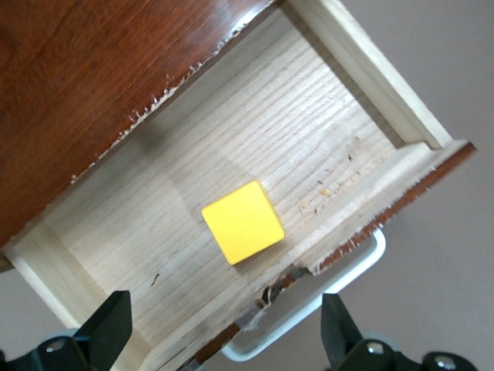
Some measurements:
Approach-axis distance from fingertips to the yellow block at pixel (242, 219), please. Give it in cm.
The yellow block at pixel (242, 219) is 8.5 centimetres ahead.

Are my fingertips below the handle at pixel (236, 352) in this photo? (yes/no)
No.

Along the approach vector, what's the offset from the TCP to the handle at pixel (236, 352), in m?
Still 0.093 metres.

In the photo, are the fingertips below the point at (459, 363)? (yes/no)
No.

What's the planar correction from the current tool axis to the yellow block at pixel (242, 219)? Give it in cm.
To center the yellow block at pixel (242, 219) on the tool axis, the gripper moves 0.5 centimetres to the right and 2.2 centimetres up.

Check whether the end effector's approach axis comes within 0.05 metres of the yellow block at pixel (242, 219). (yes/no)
yes

